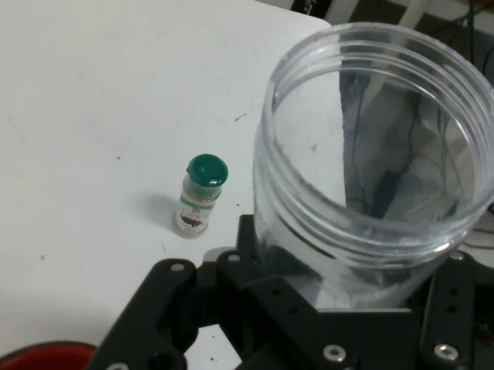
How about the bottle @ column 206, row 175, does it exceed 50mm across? no
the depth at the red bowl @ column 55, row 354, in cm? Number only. 35.2
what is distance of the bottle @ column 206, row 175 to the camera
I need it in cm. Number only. 42.2
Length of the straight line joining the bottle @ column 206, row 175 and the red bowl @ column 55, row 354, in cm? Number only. 18.6
